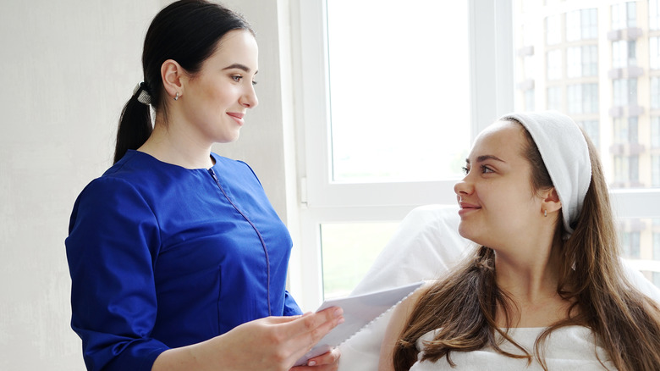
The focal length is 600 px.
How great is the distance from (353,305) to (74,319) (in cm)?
54

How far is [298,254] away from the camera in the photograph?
2.51 m

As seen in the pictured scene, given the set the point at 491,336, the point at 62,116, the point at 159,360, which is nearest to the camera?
the point at 159,360

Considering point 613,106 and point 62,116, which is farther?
point 613,106

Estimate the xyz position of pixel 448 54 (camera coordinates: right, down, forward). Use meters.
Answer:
(0.48, -0.53, 2.42)

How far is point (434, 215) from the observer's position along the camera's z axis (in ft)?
6.13

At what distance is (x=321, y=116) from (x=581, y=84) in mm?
1023

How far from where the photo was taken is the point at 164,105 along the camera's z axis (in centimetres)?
137

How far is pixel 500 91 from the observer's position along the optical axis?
7.72 ft

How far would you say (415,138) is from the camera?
2486 millimetres

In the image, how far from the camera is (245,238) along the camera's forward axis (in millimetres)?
1361

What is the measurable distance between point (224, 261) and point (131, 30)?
1295 millimetres

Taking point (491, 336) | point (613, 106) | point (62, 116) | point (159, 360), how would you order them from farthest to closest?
1. point (613, 106)
2. point (62, 116)
3. point (491, 336)
4. point (159, 360)

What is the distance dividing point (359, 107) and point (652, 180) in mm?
1165

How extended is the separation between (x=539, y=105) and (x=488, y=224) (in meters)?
1.08

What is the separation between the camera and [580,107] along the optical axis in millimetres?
2293

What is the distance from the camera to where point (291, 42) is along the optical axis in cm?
248

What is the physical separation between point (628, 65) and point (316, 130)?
1216 millimetres

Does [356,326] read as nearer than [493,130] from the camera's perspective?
Yes

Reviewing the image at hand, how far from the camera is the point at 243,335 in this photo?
3.45 feet

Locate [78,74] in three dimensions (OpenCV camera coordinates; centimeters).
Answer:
(-82, -36, 194)

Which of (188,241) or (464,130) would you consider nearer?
(188,241)

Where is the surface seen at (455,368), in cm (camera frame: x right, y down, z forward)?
(28, 41, 134)
